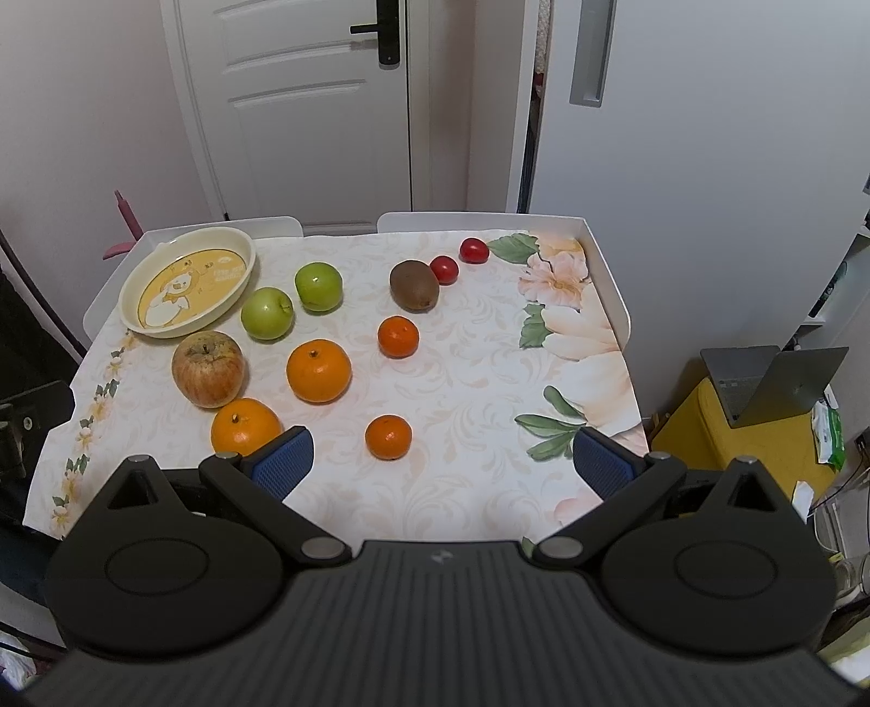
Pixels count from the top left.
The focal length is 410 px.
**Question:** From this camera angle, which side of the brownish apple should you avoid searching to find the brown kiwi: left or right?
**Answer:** left

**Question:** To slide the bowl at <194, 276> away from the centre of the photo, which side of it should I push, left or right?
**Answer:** right

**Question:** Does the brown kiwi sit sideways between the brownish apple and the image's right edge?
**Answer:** yes

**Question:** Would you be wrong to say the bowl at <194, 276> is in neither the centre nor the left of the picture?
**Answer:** yes

